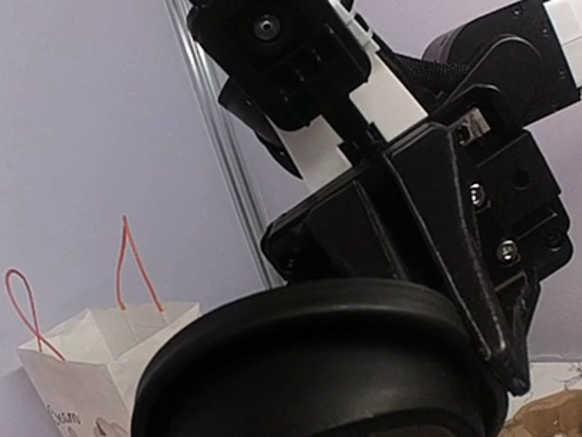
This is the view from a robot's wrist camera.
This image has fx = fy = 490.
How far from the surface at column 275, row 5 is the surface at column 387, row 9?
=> 22.0 inches.
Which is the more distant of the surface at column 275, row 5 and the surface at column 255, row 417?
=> The surface at column 275, row 5.
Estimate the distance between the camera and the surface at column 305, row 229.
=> 6.1 inches.
